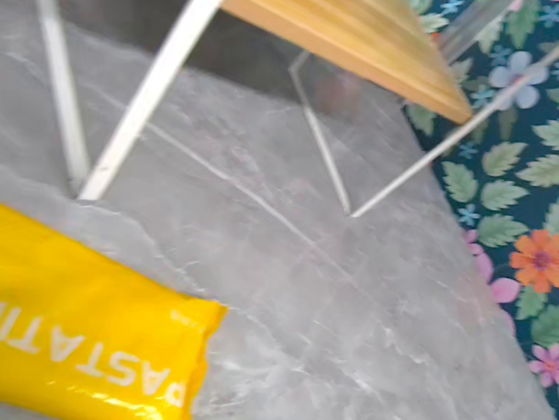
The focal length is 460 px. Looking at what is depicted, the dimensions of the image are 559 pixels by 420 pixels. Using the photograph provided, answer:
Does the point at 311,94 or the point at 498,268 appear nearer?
the point at 311,94

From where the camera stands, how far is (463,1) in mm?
731

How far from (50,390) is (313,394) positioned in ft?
0.602

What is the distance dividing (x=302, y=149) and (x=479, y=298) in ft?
1.057

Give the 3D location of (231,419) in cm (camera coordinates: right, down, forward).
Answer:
(-2.8, 12.2, 29.0)

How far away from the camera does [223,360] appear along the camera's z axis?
0.309 meters

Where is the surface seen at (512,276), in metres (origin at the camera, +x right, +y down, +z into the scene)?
(0.372, 0.100, 0.698)

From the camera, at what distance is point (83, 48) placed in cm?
38.0

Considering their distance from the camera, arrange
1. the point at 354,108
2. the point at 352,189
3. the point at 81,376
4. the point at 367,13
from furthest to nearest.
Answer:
the point at 354,108 > the point at 352,189 > the point at 367,13 > the point at 81,376

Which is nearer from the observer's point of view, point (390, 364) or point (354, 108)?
point (390, 364)

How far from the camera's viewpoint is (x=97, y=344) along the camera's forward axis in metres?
0.239

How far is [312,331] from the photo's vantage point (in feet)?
1.227

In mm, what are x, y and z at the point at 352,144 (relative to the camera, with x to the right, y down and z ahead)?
(97, -78, 598)

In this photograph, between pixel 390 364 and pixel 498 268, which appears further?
pixel 498 268

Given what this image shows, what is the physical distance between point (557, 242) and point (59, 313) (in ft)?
2.195

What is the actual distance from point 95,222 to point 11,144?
0.063 meters

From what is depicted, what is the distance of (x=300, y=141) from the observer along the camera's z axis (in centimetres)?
51.7

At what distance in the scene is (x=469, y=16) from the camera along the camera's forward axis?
0.750 m

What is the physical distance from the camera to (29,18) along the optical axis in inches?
14.18

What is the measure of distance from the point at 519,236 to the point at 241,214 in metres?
0.510

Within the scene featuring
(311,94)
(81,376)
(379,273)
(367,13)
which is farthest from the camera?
(311,94)

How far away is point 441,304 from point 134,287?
0.385 metres

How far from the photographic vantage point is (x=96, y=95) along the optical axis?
14.20 inches
